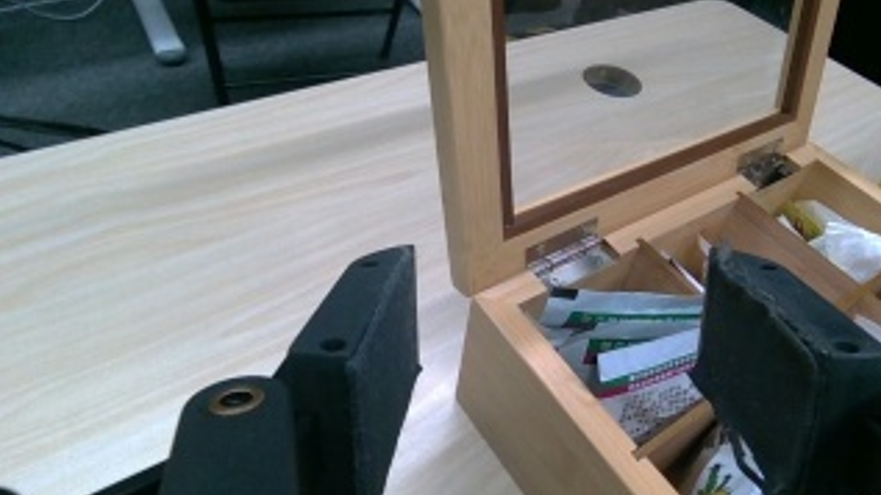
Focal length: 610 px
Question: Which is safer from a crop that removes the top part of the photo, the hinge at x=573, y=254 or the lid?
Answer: The hinge

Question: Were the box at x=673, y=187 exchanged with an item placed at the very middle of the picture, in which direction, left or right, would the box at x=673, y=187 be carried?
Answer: Left

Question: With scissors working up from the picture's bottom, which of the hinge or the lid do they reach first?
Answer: The hinge

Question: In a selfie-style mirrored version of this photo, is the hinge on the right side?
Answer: No

